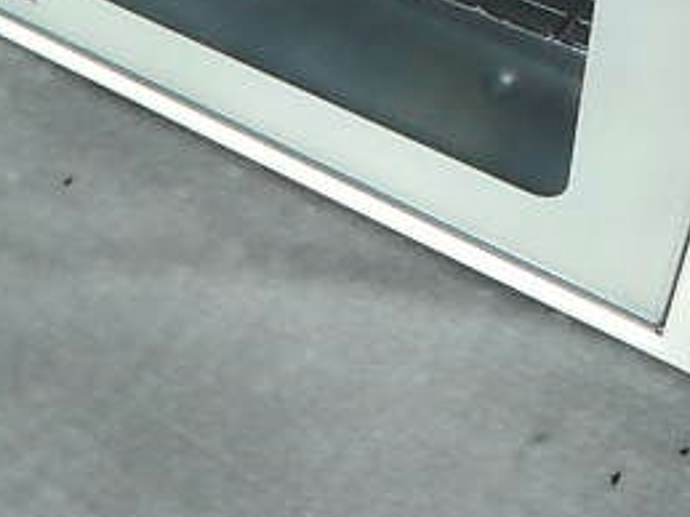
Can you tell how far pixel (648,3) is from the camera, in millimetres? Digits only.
260
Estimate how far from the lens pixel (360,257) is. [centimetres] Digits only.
41
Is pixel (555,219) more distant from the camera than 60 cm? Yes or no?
no
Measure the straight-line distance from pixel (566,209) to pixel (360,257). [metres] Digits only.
0.10
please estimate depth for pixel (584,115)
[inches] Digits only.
12
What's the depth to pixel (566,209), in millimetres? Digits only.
332
